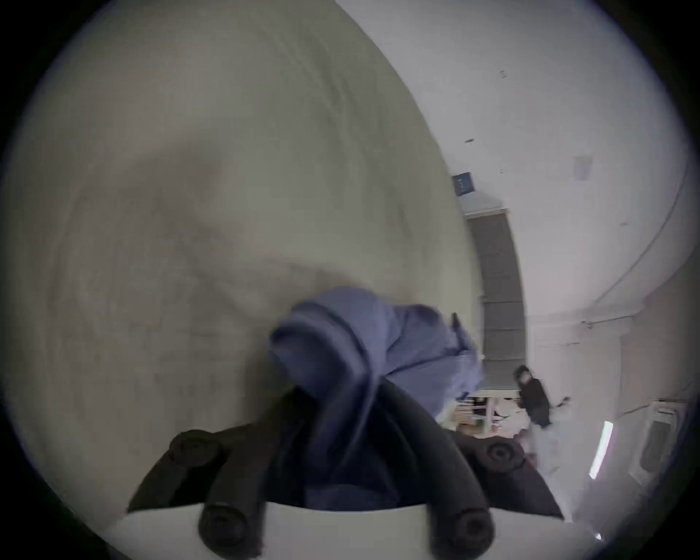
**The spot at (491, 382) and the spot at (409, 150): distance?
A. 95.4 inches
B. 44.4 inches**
B

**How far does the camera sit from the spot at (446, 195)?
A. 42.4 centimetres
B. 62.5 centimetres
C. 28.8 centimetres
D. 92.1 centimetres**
B

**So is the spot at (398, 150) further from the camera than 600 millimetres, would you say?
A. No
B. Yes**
A

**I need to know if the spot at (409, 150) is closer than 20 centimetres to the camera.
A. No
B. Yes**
A

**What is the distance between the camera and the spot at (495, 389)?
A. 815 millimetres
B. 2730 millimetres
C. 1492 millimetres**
A

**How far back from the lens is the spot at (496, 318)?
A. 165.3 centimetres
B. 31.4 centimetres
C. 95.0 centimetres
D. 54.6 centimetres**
C

